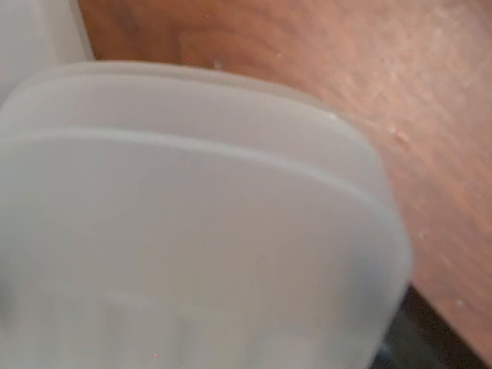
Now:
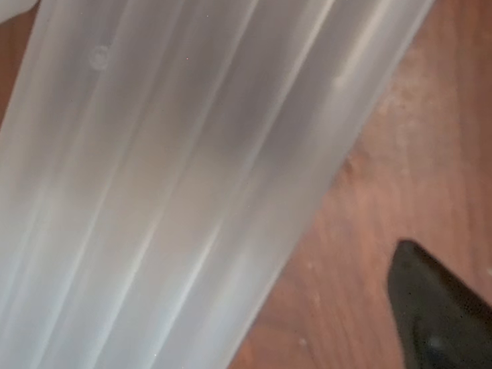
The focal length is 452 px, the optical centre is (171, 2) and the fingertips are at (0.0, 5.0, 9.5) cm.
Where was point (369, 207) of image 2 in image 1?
[436, 159]
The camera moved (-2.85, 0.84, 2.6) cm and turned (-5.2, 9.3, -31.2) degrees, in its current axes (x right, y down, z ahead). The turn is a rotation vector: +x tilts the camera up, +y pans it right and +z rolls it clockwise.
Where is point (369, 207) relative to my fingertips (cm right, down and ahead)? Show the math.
Match in image 1: (436, 159)
Lens distortion: small
With the camera's turn undone = (436, 159) rotated by (5.2, -9.3, 31.2) degrees = (246, 193)
Disparity in x = 246 - 369 = -123 px
Pixels from centre = 246 - 171 = 75 px
Depth = (focal length · move right - pixels from centre · move ahead) / disparity = (452 · (-2.85) - 75 · 2.6) / (-123) = (-1288.2 - 195) / (-123) = -1483.2 / (-123) = 12.1 cm
Right of the camera ≈ 5.3 cm
Down from the camera ≈ 5.1 cm
Offset = (right, down, depth) - fingertips = (5.3, 5.1, 12.1) - (0.0, 5.0, 9.5) = (5.3, 0.1, 2.6) cm
Between the fingers? no
